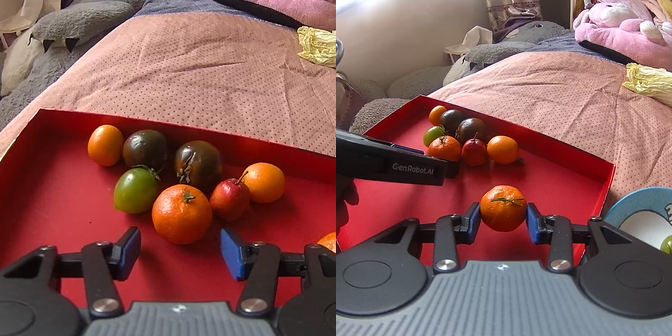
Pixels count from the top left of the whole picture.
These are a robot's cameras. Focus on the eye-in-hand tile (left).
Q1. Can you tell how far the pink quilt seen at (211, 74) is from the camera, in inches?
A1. The pink quilt seen at (211, 74) sits about 12.1 in away.

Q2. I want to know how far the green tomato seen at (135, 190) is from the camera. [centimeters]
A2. 16.9 cm from the camera.

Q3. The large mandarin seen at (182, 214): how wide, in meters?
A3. Probably around 0.040 m.

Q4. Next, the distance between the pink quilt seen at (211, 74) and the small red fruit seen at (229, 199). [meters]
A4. Roughly 0.197 m.

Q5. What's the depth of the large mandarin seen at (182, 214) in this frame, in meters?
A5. Maybe 0.155 m.

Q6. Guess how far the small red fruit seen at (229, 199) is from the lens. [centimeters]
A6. 17.3 cm from the camera.

